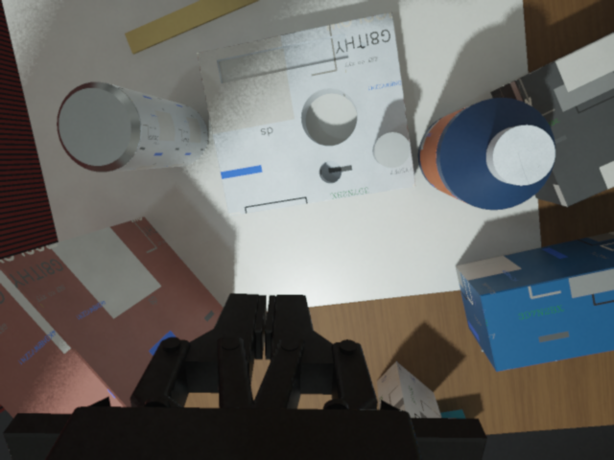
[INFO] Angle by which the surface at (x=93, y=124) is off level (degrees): 0
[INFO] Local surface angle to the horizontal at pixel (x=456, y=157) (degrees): 55
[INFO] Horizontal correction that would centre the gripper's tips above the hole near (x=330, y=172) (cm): 3.5
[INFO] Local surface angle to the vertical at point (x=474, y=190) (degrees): 34
